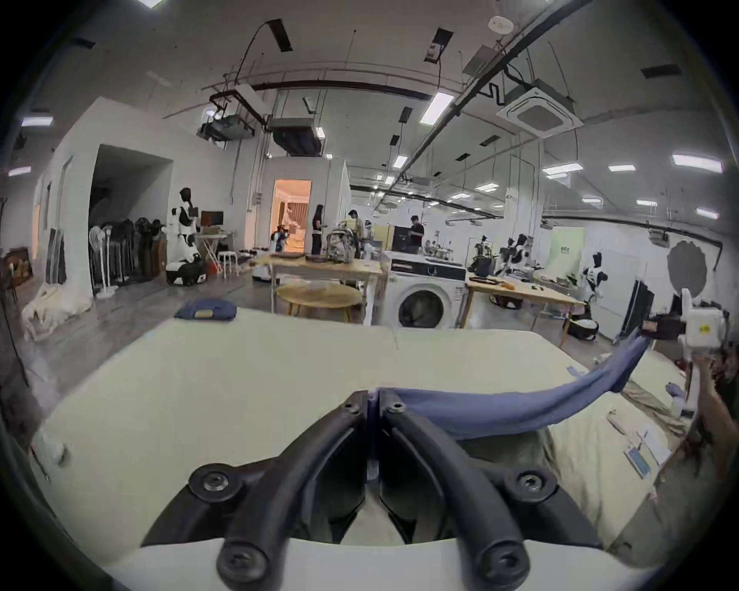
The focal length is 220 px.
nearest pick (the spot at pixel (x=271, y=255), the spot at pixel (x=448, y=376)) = spot at pixel (x=448, y=376)
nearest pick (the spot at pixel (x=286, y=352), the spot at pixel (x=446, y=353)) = spot at pixel (x=286, y=352)
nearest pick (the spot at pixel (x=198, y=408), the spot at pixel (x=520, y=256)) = spot at pixel (x=198, y=408)
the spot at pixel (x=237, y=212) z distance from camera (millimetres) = 4947
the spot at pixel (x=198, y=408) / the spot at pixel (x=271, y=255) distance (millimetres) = 1427
